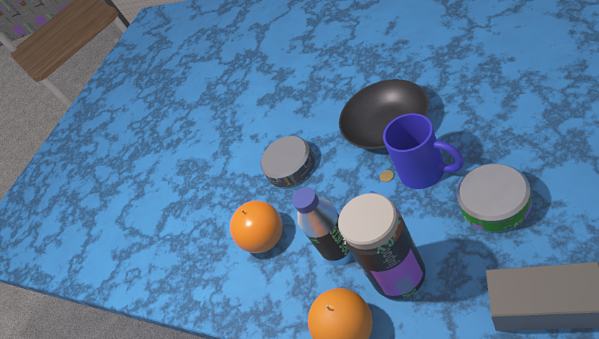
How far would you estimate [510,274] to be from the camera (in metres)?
0.544

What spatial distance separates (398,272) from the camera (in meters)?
0.570

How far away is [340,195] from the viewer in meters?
0.756

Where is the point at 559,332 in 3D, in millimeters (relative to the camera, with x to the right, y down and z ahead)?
(272, 171, 531)

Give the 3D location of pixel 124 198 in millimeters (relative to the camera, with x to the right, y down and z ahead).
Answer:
(-329, 55, 955)

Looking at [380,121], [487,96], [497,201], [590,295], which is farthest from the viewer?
[380,121]

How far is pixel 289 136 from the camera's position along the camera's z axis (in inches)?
32.46

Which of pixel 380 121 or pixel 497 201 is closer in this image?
pixel 497 201

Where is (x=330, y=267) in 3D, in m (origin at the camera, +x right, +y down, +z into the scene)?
(0.043, 0.133, 0.688)

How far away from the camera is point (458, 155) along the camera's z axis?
2.109ft

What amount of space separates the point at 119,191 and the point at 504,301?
2.367ft

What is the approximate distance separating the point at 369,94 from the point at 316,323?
15.84 inches

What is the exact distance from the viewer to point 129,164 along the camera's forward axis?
1.014 metres

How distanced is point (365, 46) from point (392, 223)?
50.6 cm

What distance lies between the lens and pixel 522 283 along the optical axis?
533mm

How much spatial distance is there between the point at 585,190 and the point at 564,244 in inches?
3.11

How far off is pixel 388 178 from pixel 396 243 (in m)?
0.214

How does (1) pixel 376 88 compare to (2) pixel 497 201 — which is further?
(1) pixel 376 88

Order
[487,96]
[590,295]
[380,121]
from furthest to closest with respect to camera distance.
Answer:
[380,121] > [487,96] > [590,295]

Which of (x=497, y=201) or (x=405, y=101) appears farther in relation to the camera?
(x=405, y=101)

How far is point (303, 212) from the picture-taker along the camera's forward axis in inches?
23.87

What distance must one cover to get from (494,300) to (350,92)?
0.458 metres

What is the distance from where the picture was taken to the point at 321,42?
1.005 meters
